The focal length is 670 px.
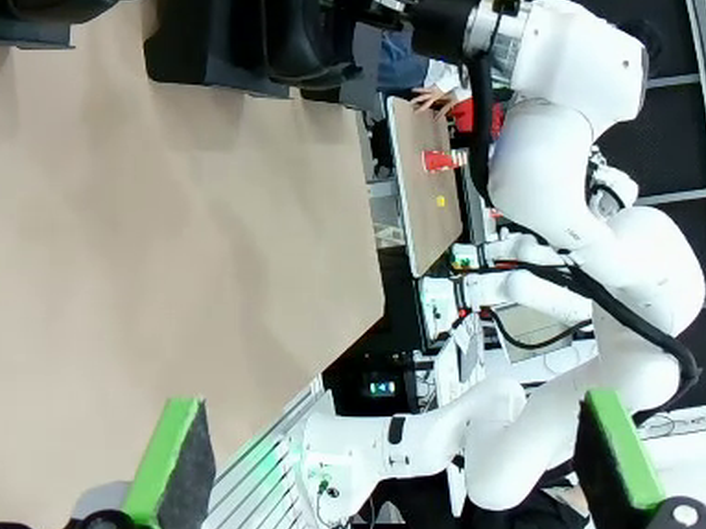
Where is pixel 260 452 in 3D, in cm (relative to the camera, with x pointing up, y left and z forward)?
(-29.5, 14.6, 101.9)

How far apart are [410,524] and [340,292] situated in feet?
5.97

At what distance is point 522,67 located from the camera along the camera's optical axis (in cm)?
59.1

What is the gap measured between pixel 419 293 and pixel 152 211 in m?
1.63

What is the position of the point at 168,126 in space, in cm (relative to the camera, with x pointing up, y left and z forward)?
(13.5, 18.4, 63.6)

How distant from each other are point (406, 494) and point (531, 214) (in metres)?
2.17

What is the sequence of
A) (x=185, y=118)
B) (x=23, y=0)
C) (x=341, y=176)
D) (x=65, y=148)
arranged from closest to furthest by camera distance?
(x=23, y=0) → (x=65, y=148) → (x=185, y=118) → (x=341, y=176)

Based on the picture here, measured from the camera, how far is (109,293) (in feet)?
1.72

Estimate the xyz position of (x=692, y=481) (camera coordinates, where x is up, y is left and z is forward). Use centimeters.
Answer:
(-144.5, -216.6, 379.9)

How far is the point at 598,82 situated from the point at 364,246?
0.70 meters

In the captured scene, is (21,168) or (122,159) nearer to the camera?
(21,168)

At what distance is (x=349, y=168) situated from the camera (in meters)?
1.20

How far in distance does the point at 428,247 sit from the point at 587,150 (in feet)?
5.91

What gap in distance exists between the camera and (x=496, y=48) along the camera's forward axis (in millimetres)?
595

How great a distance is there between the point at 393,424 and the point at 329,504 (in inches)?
7.17

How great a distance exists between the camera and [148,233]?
1.922 ft

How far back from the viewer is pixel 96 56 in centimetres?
52.9

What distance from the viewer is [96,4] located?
1.041 feet

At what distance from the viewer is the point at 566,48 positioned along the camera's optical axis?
0.57 meters

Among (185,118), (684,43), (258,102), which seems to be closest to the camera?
(185,118)

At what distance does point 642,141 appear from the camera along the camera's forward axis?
4.53 meters

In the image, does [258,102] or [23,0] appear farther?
[258,102]

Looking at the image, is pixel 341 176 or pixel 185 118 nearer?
pixel 185 118
